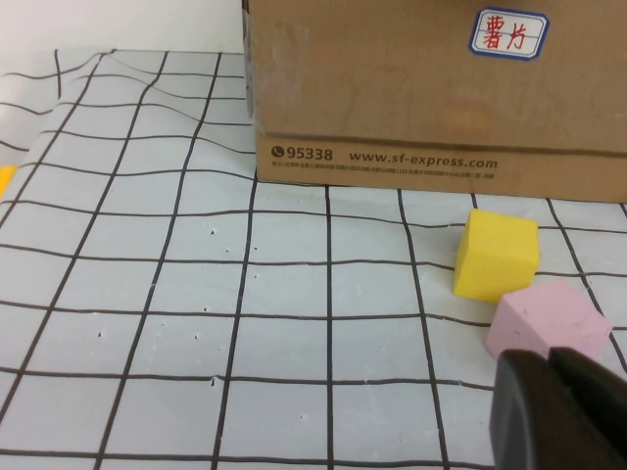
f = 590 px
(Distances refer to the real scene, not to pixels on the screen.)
Based on this photo, what's the distance between point 455,53 and point 481,176?
~9.2 centimetres

What distance is there between point 110,238 and the yellow cube at 497,255?
~22.4 centimetres

What's the spatial distance between the pink cube at 549,317 and point 225,131?
~28.0 centimetres

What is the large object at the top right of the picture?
It is a brown cardboard box.

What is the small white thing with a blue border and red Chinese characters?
It is a label.

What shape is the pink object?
A cube

Please tell me the depth of the yellow cube at 497,255 as seen from the camera.
~30.4 centimetres

